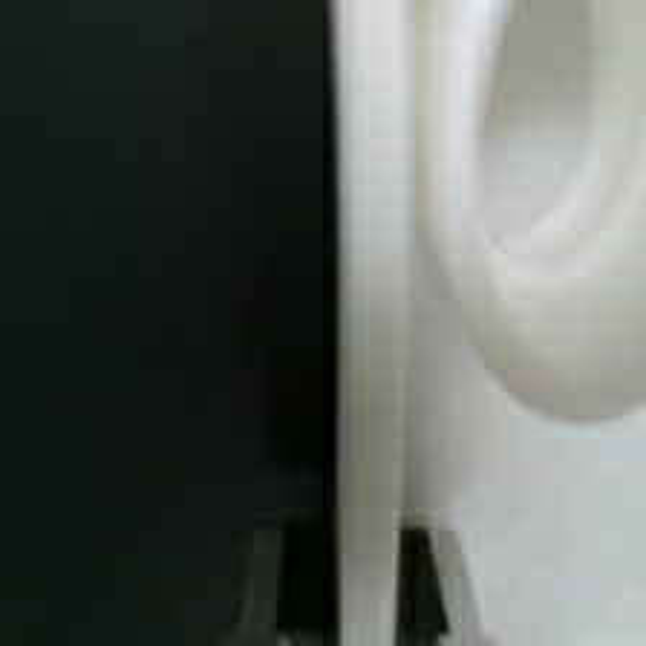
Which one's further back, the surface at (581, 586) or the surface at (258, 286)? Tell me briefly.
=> the surface at (581, 586)
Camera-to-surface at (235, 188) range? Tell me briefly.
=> Somewhere near 7 cm.
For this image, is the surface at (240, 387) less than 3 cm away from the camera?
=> no
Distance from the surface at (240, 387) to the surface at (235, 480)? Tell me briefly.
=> Estimated: 1 cm.
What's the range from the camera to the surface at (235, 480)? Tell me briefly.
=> About 8 cm from the camera.
